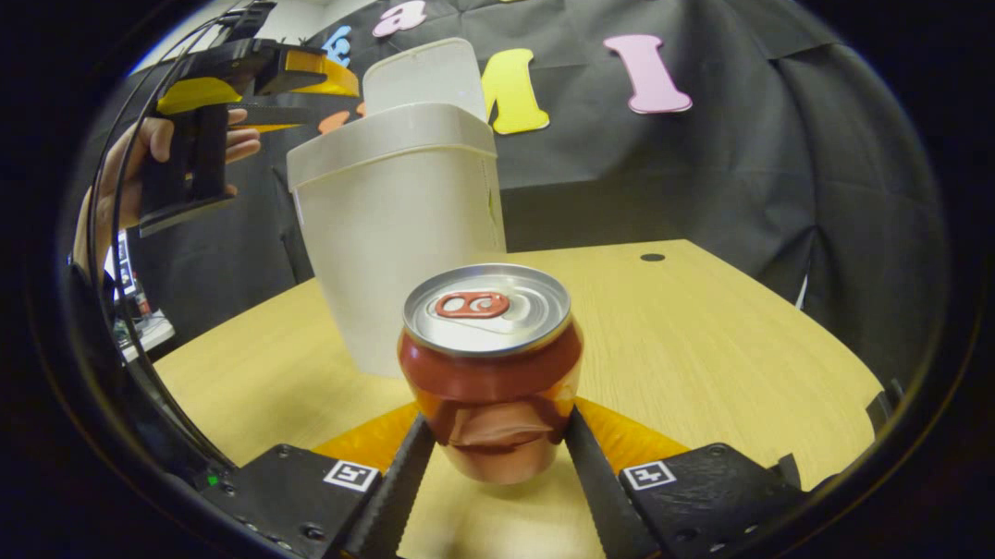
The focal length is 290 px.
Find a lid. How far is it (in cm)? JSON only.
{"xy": [488, 309], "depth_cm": 8.8}
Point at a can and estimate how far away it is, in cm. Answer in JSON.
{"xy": [488, 347], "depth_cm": 7.4}
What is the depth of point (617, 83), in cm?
55.8
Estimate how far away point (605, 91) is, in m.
0.578
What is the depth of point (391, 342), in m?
0.274
